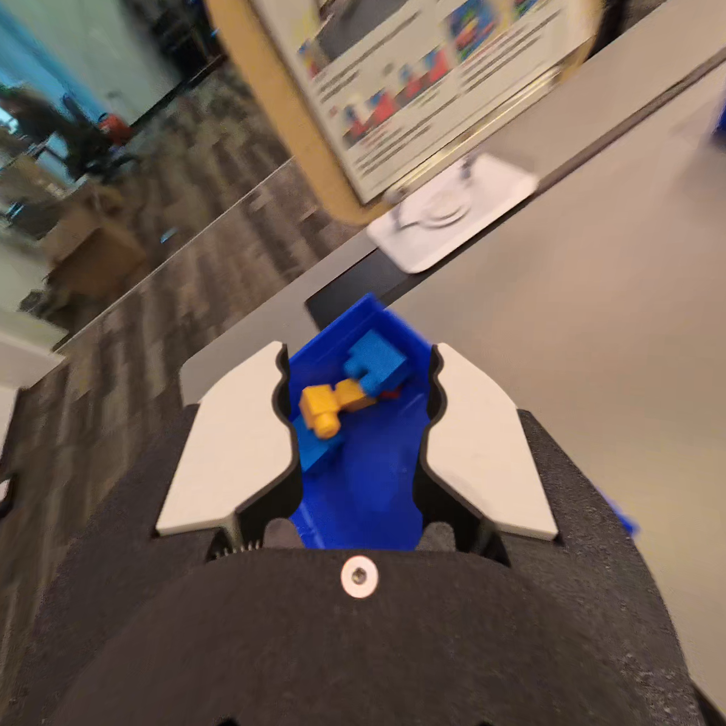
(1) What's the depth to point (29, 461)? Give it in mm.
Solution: 2020 mm
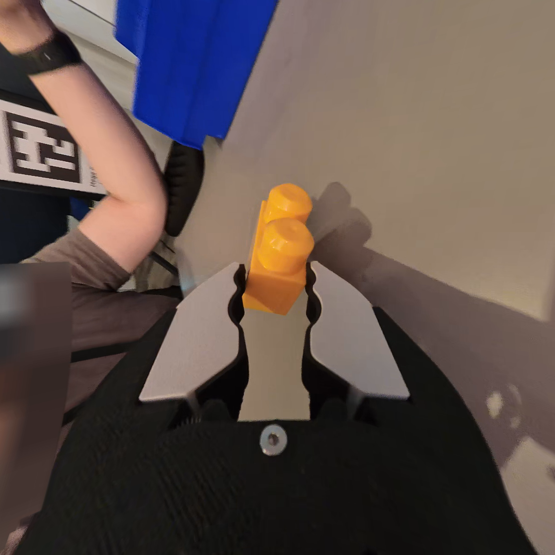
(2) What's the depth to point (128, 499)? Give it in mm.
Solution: 42 mm
